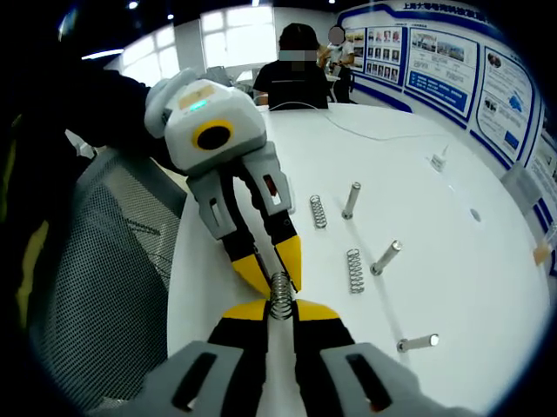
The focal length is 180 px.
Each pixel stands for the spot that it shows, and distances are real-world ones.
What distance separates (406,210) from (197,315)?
338mm

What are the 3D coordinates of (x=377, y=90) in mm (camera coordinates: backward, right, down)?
(-2364, 1688, -2199)

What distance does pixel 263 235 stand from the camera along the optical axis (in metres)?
0.24

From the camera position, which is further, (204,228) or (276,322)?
(204,228)

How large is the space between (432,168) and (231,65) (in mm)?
4528

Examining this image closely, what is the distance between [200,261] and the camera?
0.22m

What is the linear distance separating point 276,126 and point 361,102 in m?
3.56

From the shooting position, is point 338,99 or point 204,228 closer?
point 204,228

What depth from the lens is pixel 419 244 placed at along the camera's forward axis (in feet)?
0.70

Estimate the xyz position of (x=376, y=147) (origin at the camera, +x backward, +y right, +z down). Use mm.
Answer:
(-398, 240, -172)

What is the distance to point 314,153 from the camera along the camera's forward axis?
0.37m

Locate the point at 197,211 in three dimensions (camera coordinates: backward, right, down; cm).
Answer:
(-27.3, -13.4, -0.5)

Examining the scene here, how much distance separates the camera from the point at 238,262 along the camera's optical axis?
14.0 centimetres

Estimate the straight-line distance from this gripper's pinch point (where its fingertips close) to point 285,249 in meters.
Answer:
0.04

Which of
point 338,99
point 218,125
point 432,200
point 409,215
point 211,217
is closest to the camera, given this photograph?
point 218,125

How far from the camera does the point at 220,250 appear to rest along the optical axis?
22.5cm

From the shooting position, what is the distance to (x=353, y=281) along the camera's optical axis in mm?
190

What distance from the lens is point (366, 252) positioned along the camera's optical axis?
0.21 meters

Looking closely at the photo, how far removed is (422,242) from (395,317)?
0.416 ft

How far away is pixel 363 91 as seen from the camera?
9.008ft

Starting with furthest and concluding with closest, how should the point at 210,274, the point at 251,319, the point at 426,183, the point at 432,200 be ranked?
1. the point at 426,183
2. the point at 432,200
3. the point at 210,274
4. the point at 251,319

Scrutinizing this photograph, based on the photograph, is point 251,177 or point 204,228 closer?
point 251,177

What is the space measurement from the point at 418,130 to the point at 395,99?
2.44 m

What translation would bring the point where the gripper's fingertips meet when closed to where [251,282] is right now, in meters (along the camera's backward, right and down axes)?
(-0.014, -0.029, -0.007)

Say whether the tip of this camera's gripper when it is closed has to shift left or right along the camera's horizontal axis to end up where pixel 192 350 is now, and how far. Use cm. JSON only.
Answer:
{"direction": "left", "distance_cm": 3.6}

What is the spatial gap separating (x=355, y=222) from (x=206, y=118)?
0.23 m

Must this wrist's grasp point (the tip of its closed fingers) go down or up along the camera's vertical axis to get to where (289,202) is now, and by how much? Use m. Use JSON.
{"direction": "up", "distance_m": 0.071}
